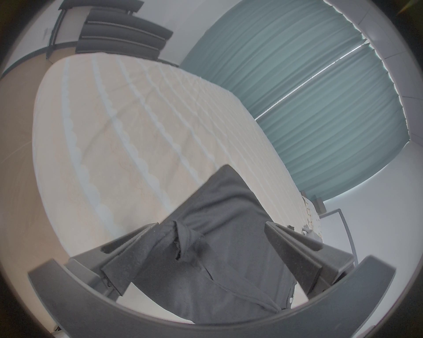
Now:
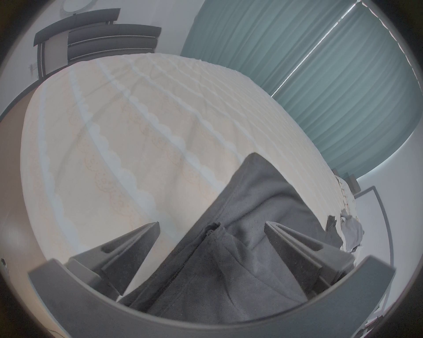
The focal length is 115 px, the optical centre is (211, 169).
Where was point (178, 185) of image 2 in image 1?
[174, 176]
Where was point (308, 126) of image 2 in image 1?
[285, 150]
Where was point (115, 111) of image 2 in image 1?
[134, 114]
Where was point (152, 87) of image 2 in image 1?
[161, 99]
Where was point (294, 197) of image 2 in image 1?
[253, 201]
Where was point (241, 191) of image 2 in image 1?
[214, 187]
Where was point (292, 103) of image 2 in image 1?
[274, 127]
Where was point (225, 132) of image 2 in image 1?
[209, 146]
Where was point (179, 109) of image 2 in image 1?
[179, 123]
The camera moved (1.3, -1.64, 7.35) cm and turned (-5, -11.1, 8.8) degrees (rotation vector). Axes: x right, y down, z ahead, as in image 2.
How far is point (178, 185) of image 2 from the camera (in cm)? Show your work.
In image 1: (174, 176)
Lens distortion: small
Corrected for the turn = (174, 176) rotated by (5, 11.1, -8.8) degrees = (198, 170)
Parallax in x = 198 - 178 = 20 px
Pixels from centre = 198 - 211 = -13 px
Depth = (focal length · move right - pixels from centre · move ahead) / parallax = (115 · 1.3 - (-13) · 7.35) / 20 = (149.5 - (-95.55)) / 20 = 245.05 / 20 = 12.3 cm
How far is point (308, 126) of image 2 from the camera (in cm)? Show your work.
In image 1: (285, 150)
Lens distortion: too large to triangulate
Depth ≈ 109.0 cm
